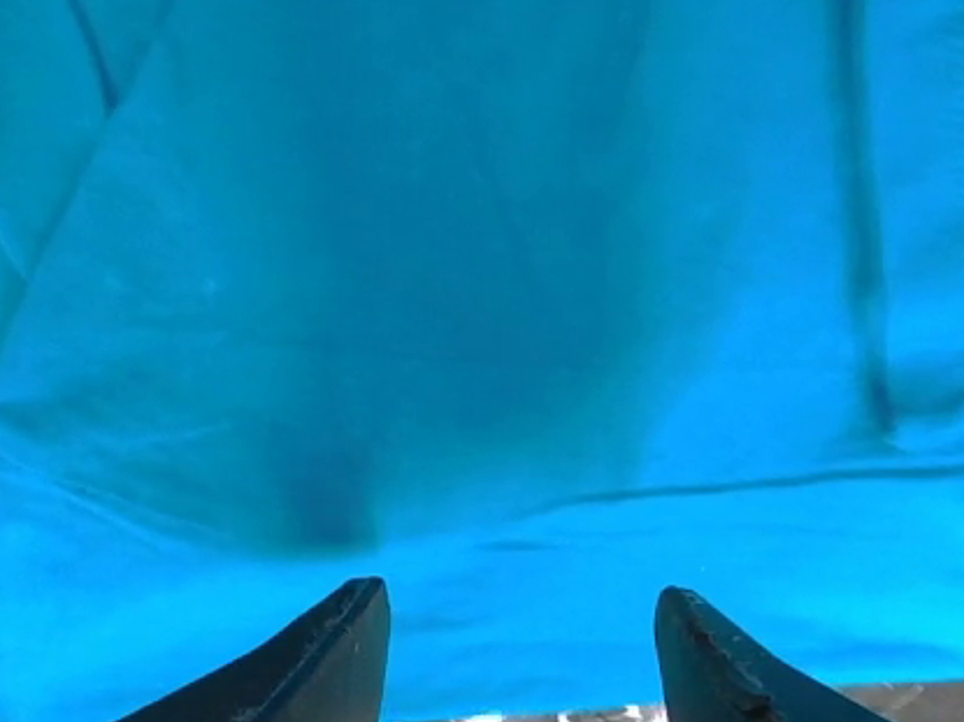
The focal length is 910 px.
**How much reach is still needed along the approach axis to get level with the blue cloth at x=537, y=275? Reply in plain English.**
It's 1.4 inches.

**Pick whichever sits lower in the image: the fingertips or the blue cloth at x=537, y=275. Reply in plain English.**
The fingertips are lower in the image.

